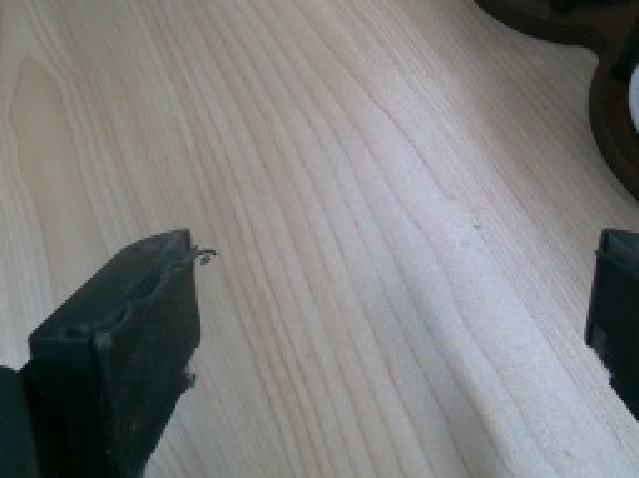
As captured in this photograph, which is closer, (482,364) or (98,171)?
(482,364)

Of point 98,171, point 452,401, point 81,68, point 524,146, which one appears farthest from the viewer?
point 81,68

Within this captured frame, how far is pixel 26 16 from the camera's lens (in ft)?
0.84

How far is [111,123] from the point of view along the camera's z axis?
22.3cm

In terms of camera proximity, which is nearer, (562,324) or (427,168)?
(562,324)

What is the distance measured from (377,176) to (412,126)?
0.99 inches

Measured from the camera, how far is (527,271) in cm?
17.4

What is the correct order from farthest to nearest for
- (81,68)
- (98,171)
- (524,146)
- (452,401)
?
(81,68) > (98,171) > (524,146) > (452,401)

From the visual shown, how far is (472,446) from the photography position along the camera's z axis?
15.6 centimetres

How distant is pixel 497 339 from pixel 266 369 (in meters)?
0.07

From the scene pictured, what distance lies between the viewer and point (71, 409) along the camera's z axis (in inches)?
2.67

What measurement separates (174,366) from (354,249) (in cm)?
10.7

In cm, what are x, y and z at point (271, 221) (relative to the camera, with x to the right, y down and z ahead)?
(-1.7, -0.6, 19.4)

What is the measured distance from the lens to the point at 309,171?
0.20 metres

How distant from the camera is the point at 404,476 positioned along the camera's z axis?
155 millimetres

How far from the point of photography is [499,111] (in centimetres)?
20.1

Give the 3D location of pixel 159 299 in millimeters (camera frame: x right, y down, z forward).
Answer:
(-23, 9, 80)

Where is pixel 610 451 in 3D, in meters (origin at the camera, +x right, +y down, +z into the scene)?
(0.083, 0.061, 0.150)

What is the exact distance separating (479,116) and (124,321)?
0.17 m

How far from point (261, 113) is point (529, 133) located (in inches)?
4.02

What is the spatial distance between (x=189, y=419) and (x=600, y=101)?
17.3cm

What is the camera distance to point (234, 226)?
196 mm

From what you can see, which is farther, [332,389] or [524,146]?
[524,146]
